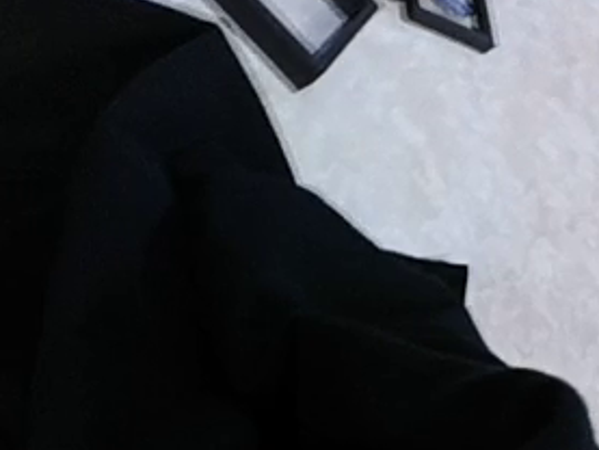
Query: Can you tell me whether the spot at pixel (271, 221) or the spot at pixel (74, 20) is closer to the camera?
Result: spot at pixel (271, 221)
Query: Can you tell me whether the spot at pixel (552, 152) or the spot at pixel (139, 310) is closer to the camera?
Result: spot at pixel (139, 310)
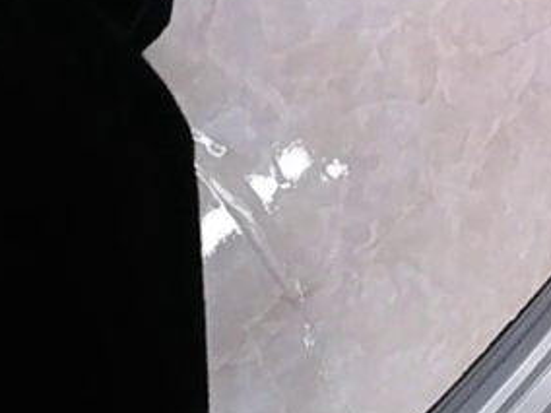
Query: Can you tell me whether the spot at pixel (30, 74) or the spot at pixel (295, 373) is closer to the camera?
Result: spot at pixel (30, 74)
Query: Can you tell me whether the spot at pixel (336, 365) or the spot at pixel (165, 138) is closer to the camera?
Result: spot at pixel (165, 138)
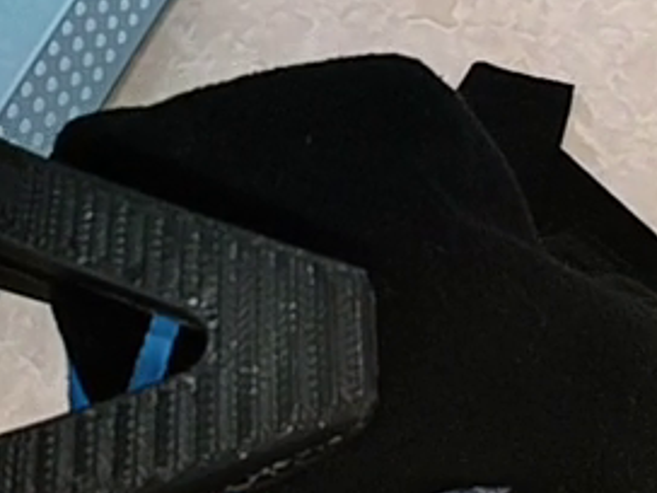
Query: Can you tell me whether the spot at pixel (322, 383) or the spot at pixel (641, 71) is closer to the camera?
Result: spot at pixel (322, 383)
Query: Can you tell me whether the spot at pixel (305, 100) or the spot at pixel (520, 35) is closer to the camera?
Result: spot at pixel (305, 100)
